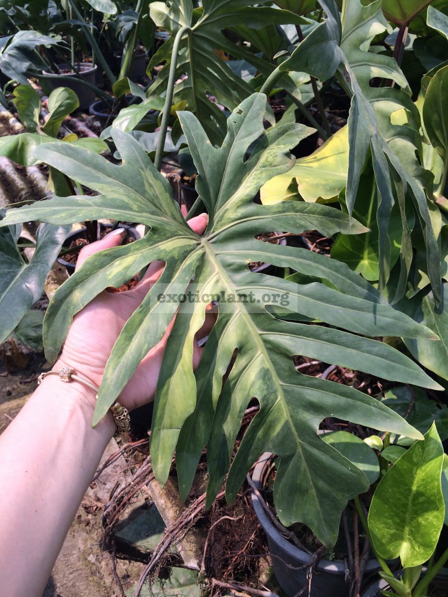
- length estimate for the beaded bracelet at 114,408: 6 cm.
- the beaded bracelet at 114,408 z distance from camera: 38 cm.
